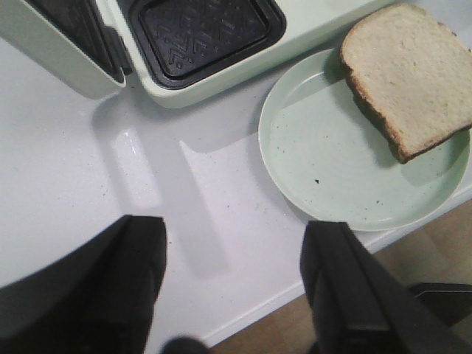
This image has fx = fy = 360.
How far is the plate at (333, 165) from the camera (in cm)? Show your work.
Real size ≈ 18.1 cm
Edges: (266, 98), (441, 205)
Size in pixels = √((441 − 266)² + (205 − 98)²) = 205 px
Distance = focal length × real size ÷ size in pixels = 360 × 18.1 ÷ 205 = 31.8 cm
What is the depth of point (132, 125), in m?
0.390
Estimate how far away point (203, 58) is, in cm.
34.2
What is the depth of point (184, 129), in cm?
38.1
